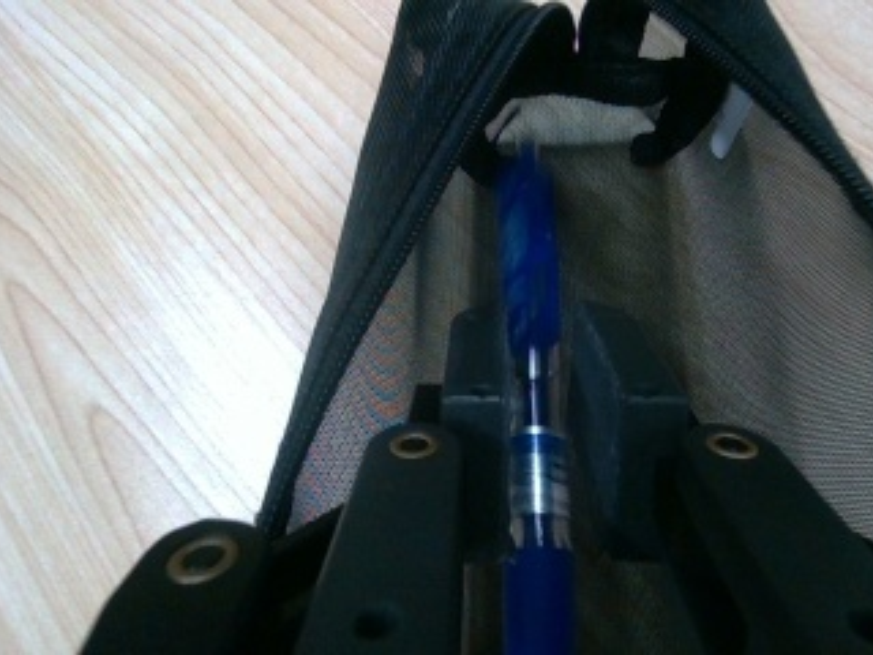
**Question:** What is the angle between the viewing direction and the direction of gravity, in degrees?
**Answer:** 18

